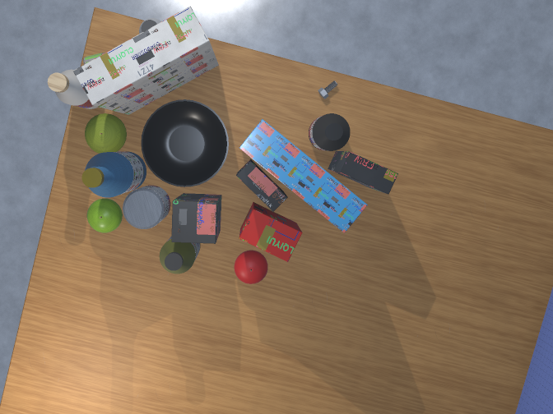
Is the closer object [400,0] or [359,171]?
[359,171]

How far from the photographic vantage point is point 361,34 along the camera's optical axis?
1971 mm

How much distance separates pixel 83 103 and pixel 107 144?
90 mm

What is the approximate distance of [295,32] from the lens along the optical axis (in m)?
1.96

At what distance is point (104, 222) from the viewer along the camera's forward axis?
130.6 cm

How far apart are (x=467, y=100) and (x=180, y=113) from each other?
985mm

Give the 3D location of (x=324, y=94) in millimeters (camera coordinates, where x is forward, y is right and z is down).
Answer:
(1340, 91, -215)

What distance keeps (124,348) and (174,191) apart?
0.33 metres

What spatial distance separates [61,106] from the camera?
1.96m

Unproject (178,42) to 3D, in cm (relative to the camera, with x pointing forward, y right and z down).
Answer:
(103.4, -14.4, -24.2)

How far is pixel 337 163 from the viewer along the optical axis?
126.2 cm

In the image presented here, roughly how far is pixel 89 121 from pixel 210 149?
0.23 metres

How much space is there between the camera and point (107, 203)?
1.31 meters

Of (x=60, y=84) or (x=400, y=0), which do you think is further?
(x=400, y=0)

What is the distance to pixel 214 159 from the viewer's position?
1346 millimetres

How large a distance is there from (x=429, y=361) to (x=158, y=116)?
0.72 metres

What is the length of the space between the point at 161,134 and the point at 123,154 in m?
0.13

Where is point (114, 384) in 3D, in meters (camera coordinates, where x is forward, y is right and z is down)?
(1.392, -0.320, 0.351)

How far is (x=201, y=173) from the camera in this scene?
1.34m

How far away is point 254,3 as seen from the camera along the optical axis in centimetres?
195.3
